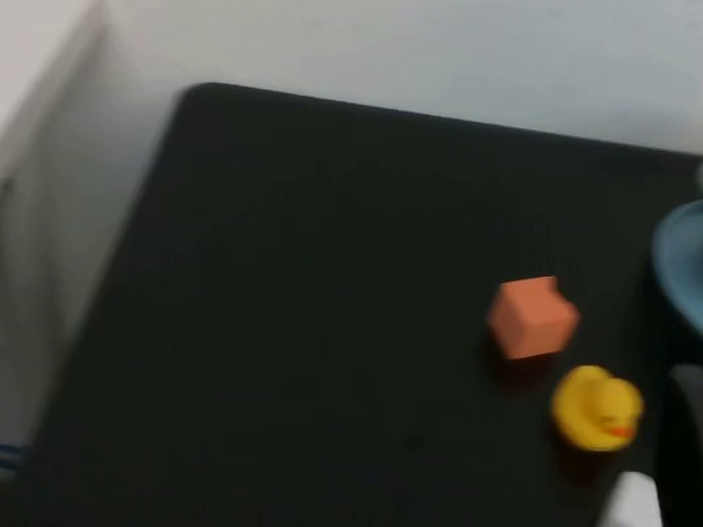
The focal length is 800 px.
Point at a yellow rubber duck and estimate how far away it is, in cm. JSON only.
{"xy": [596, 408], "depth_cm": 50.4}
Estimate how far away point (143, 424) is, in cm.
45.7
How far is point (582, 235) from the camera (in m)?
0.667
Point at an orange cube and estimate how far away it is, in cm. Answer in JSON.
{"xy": [534, 320], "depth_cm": 53.7}
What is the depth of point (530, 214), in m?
0.674
